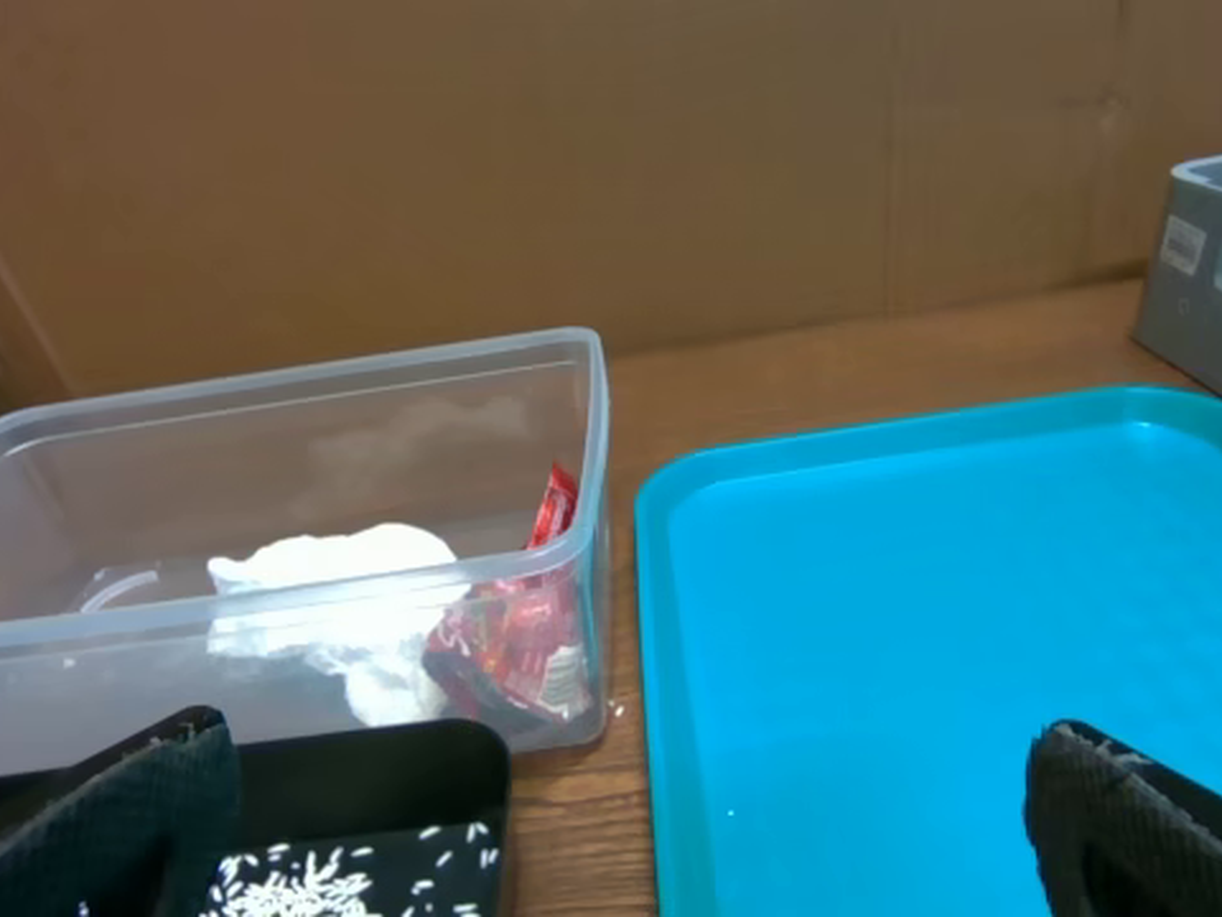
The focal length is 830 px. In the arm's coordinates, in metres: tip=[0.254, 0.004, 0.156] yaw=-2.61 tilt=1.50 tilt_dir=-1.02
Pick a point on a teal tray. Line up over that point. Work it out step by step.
Teal tray: pixel (943, 582)
Spot straight below the gripper: below the image
Gap right in the image ~ 0.110 m
Gap up in the image ~ 0.214 m
Image right, in the arm's axes = (cos(yaw), sin(yaw)) = (cos(-2.61), sin(-2.61)) = (-0.862, -0.507)
Image up, in the arm's axes = (-sin(yaw), cos(yaw)) = (0.507, -0.862)
Move = gap right * image right + gap up * image up = 0.110 * (-0.862, -0.507) + 0.214 * (0.507, -0.862) = (0.014, -0.240) m
Target = tip + move = (0.254, 0.004) + (0.014, -0.240) = (0.268, -0.236) m
Distance to move = sqrt(0.014**2 + (-0.240)**2) = 0.240 m
Lined up already (within 0.02 m)? 0.240 >= 0.02, so no
